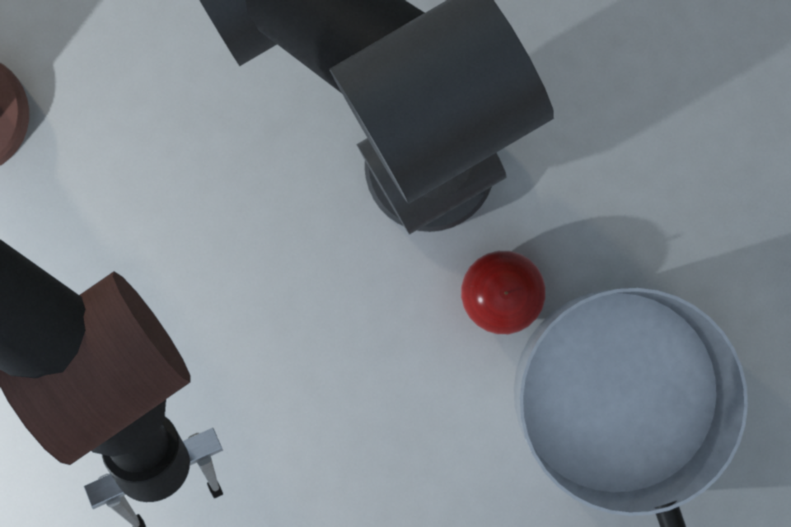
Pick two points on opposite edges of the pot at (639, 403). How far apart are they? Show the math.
Actual span ≈ 20.5 cm
Endpoints: (518, 366), (741, 435)
Span in the image = √((741 - 518)² + (435 - 366)²) = 233 px
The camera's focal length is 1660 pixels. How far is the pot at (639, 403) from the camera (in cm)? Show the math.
Distance = focal length × actual span / span in the image = 1660 × 20.5 / 233 = 146.1 cm
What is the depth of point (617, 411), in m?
1.567
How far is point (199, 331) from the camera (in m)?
1.571
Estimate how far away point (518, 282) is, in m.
1.501
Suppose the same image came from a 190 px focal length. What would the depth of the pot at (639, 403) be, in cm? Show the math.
Distance = focal length × actual span / span in the image = 190 × 20.5 / 233 = 16.7 cm
